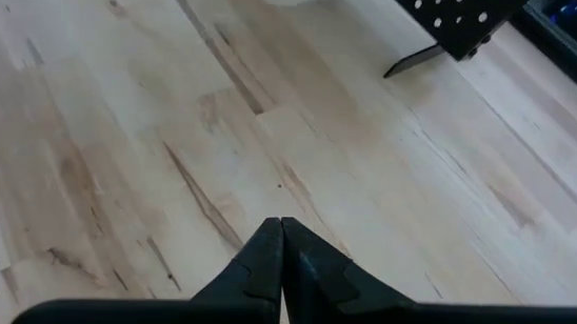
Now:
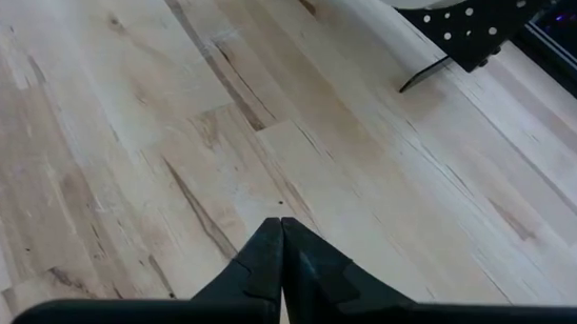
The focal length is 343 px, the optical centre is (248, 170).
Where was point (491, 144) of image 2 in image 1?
[492, 131]
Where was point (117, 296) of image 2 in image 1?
[116, 278]
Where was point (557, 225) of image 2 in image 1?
[556, 212]
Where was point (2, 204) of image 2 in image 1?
[1, 185]
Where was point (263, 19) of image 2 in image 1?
[264, 2]
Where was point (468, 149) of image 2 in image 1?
[468, 136]
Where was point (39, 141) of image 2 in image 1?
[37, 122]
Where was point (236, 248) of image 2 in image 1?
[234, 232]
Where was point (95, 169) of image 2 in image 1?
[93, 151]
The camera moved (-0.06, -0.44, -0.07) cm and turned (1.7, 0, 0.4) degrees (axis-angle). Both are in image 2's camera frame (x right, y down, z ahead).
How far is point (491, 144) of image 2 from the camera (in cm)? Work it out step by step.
In image 1: (492, 131)
Lens distortion: small
Corrected for the turn = (492, 131) rotated by (-1.7, 0, -0.4) degrees = (491, 140)
Disparity in y = 140 - 144 = -4 px, too small to triangulate
Estimated depth ≈ 30.3 cm
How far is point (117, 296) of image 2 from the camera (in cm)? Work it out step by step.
In image 1: (116, 278)
Lens distortion: small
Corrected for the turn = (116, 278) rotated by (-1.7, 0, -0.4) degrees = (115, 290)
Disparity in y = 290 - 296 = -6 px, too small to triangulate
Estimated depth ≈ 18.2 cm
